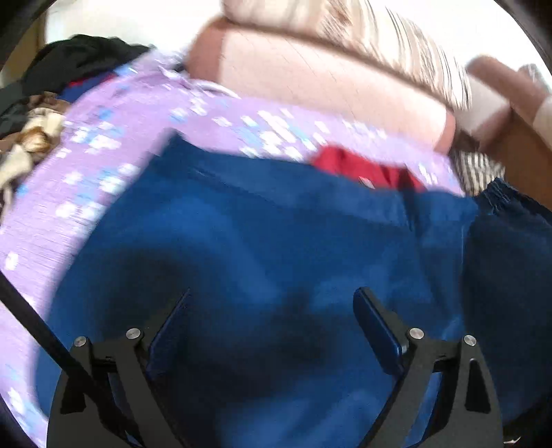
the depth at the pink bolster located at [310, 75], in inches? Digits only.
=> 14.3
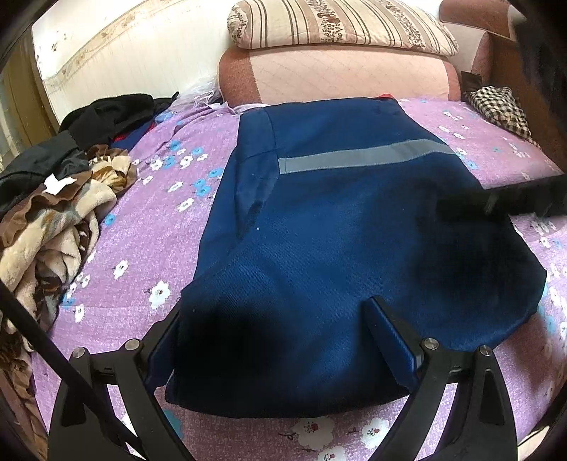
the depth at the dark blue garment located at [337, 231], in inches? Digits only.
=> 5.0
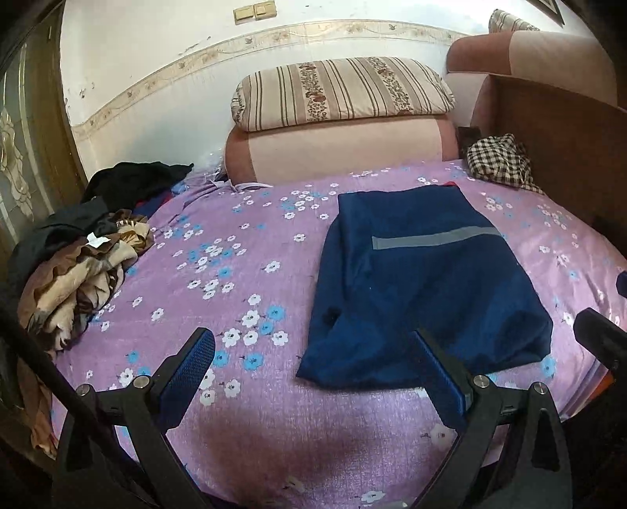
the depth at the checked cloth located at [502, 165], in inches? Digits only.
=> 17.5
